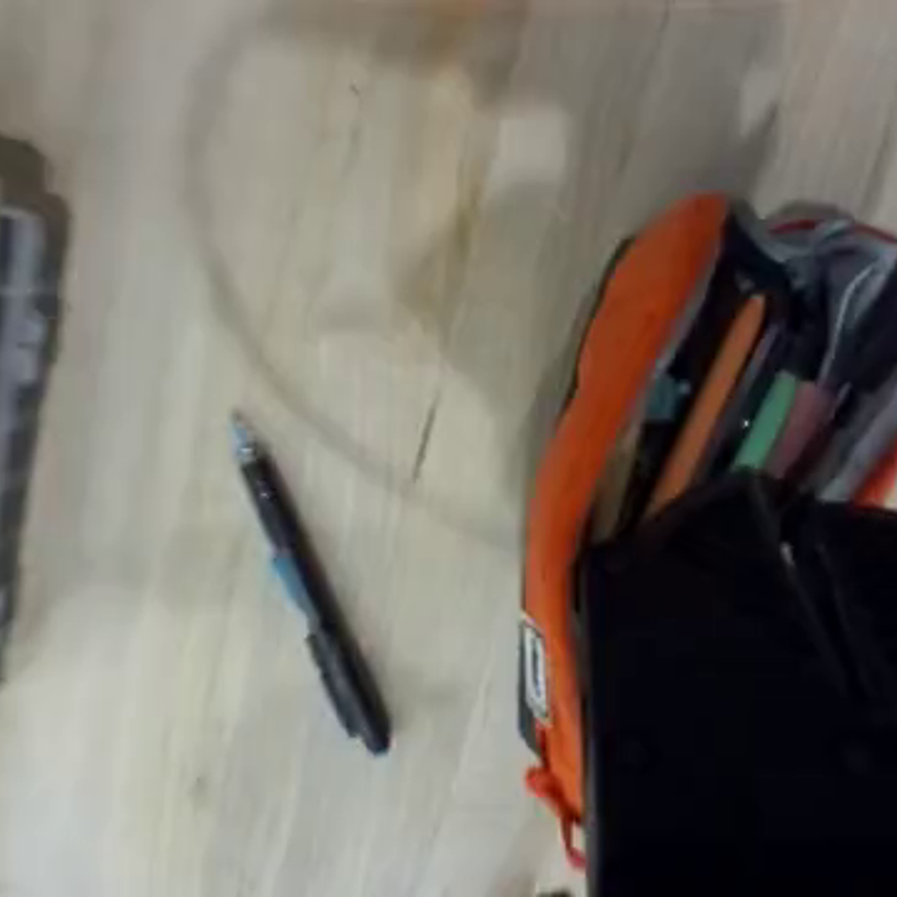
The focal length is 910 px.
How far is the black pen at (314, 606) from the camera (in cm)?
35.3
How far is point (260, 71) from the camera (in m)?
0.308
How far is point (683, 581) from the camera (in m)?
0.157
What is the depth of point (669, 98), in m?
0.313
